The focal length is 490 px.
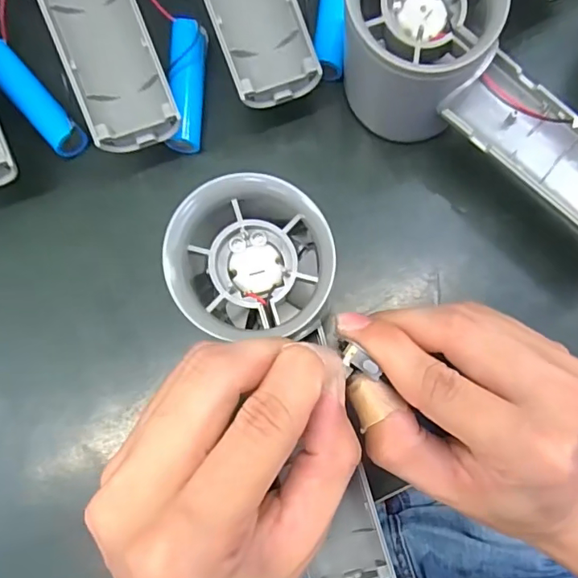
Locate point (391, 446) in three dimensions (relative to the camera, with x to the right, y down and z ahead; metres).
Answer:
(0.036, 0.056, 0.162)

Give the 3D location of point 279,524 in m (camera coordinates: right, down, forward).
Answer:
(-0.003, 0.076, 0.149)

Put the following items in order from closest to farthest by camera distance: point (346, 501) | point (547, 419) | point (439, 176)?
point (547, 419)
point (346, 501)
point (439, 176)

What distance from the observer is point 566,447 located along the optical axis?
0.136 metres

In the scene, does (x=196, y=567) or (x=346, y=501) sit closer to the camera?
(x=196, y=567)

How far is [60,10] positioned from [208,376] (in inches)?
6.69

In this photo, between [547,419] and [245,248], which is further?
[245,248]

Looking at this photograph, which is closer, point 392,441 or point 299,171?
point 392,441

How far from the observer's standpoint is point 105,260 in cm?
24.3

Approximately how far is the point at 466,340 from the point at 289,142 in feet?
0.430

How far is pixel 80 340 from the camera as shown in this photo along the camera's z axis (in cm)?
24.0

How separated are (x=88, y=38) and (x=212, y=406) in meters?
0.168

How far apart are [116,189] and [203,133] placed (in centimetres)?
4.6

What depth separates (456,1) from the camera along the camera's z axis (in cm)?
19.6

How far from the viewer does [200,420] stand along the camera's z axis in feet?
0.452

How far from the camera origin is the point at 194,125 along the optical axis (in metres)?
0.238

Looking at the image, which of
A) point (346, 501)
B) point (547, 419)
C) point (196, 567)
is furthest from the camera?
point (346, 501)

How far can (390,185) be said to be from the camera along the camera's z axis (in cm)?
23.5

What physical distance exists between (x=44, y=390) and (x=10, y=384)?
15 mm

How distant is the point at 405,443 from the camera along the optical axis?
162 mm

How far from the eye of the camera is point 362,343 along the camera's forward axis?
16.5cm

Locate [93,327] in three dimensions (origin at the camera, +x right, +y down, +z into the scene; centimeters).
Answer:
(-8.6, 2.0, 23.9)

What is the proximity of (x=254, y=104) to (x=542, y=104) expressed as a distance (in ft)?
0.387
